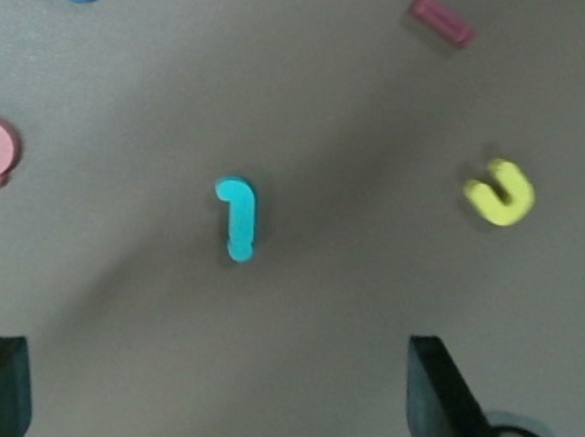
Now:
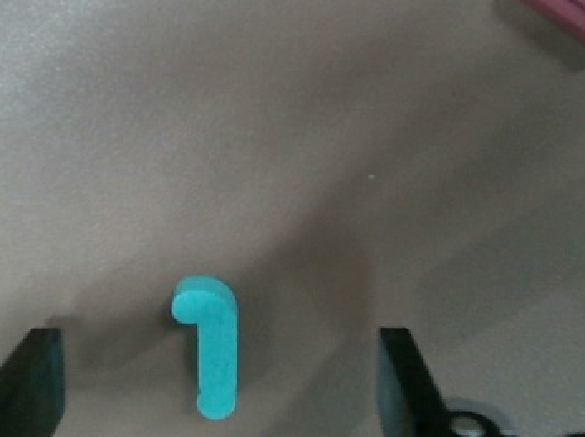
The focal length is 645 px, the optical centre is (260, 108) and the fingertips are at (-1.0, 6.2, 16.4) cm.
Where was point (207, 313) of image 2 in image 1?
[237, 196]
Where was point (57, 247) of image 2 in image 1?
[147, 156]
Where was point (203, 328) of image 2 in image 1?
[233, 204]
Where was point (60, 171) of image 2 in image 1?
[150, 110]
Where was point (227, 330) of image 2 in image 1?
[249, 204]
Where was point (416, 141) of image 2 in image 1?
[356, 97]
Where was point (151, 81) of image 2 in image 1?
[207, 57]
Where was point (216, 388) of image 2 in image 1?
[240, 242]
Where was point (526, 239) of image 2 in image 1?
[419, 158]
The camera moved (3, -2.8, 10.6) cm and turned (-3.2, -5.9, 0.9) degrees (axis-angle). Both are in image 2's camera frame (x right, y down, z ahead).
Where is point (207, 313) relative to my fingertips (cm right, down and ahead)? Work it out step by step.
Same point in image 1: (237, 196)
Lens distortion: small
With the camera's turn undone = (237, 196) rotated by (3.2, 5.9, -0.9) degrees = (305, 159)
Shift in y = 159 - 313 = -154 px
Pixels from centre = 159 - 108 = 51 px
Depth = (focal length × move down - pixels from centre × move ahead) / shift = (645 × (-2.8) - 51 × 10.6) / (-154) = (-1806 - 540.6) / (-154) = -2346.6 / (-154) = 15.2 cm
Right of the camera = (x - centre x) × depth / focal length = (207 - 260) × 15.2 / 645 = -1.2 cm
Down from the camera = (y - centre y) × depth / focal length = (313 - 108) × 15.2 / 645 = 4.8 cm
From the fingertips = (right, down, depth) - fingertips = (-1.2, 4.8, 15.2) - (-1.0, 6.2, 16.4) = (-0.2, -1.4, -1.2) cm
Between the fingers? maybe
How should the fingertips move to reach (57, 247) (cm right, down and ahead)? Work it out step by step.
Same point in image 1: (147, 156)
Lens distortion: small
With the camera's turn undone = (147, 156) rotated by (3.2, 5.9, -0.9) degrees = (215, 121)
Shift in x = 215 - 57 = 158 px
Pixels from centre = 215 - 260 = -45 px
Depth = (focal length × move right - pixels from centre × move ahead) / shift = (645 × 3 - (-45) × 10.6) / 158 = (1935 - (-477)) / 158 = 2412 / 158 = 15.3 cm
Right of the camera = (x - centre x) × depth / focal length = (57 - 260) × 15.3 / 645 = -4.8 cm
Down from the camera = (y - centre y) × depth / focal length = (247 - 108) × 15.3 / 645 = 3.3 cm
From the fingertips = (right, down, depth) - fingertips = (-4.8, 3.3, 15.3) - (-1.0, 6.2, 16.4) = (-3.8, -2.9, -1.1) cm
Between the fingers? no
